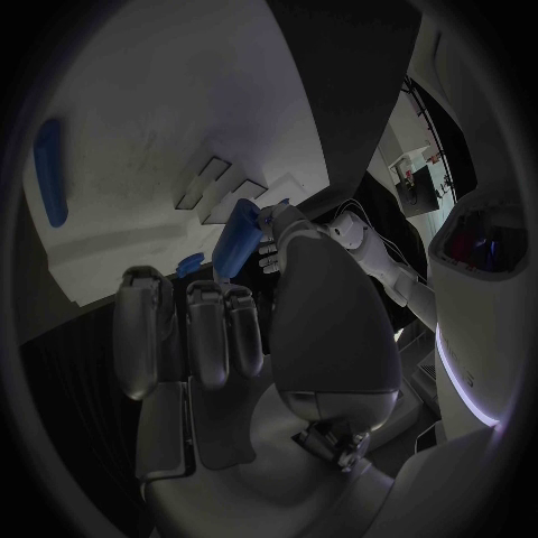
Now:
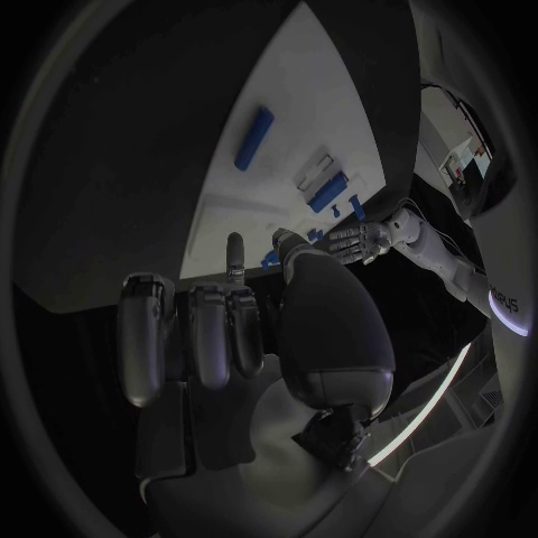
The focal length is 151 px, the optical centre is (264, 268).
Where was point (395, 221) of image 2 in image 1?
[336, 227]
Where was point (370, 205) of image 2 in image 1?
[308, 204]
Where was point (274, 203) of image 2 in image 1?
[153, 225]
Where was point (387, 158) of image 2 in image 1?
[334, 157]
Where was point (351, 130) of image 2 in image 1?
[271, 110]
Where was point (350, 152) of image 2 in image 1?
[272, 147]
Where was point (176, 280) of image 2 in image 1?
[78, 306]
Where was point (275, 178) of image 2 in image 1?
[137, 200]
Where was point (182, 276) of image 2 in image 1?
[81, 303]
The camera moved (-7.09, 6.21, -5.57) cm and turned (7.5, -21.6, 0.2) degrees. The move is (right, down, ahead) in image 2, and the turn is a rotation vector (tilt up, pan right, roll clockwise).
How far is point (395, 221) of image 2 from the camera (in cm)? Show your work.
Same point in image 1: (336, 227)
Lens distortion: too large to triangulate
Depth ~ 32.0 cm
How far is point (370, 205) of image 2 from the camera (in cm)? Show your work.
Same point in image 1: (308, 204)
Lens distortion: too large to triangulate
Depth ~ 36.8 cm
